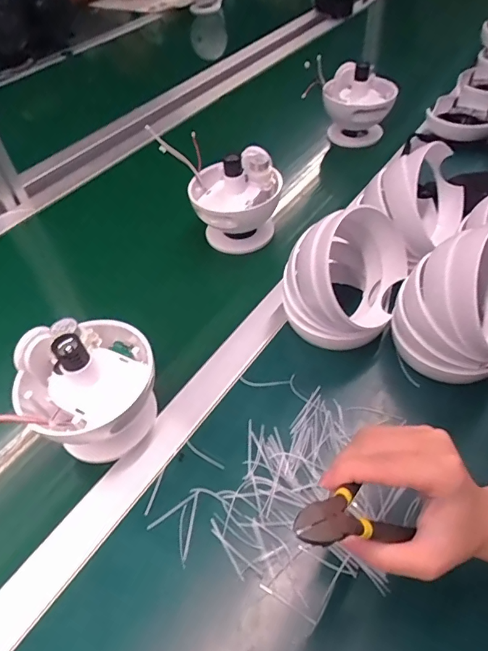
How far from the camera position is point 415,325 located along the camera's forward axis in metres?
0.422

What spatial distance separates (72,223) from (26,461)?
1.731ft

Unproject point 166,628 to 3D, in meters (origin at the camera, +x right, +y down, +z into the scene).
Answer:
(-0.056, 0.217, 0.323)

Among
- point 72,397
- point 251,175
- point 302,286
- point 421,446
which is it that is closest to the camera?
point 421,446

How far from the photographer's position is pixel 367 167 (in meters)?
0.826

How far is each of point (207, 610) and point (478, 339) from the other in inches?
12.16

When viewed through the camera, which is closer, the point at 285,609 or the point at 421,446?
the point at 421,446

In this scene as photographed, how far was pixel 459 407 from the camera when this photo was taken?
0.427 metres

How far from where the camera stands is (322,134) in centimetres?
81.1

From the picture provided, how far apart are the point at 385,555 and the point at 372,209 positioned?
0.308 m

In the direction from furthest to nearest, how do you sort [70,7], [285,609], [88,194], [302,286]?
[70,7]
[88,194]
[302,286]
[285,609]

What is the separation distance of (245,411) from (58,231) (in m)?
0.570

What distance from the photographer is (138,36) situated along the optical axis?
1619mm

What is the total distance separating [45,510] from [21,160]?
1229mm

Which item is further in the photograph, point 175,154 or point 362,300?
point 175,154

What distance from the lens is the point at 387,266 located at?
0.477m

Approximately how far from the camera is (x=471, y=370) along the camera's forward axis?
416 millimetres

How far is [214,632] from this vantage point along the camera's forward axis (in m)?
0.319

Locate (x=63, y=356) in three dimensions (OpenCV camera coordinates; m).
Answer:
(-0.144, 0.024, 0.359)

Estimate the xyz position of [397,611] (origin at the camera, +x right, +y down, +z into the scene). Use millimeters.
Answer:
(109, 202, 319)

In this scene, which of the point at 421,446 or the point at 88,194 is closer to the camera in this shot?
the point at 421,446

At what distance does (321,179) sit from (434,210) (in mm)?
369

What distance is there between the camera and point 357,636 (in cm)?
31.3
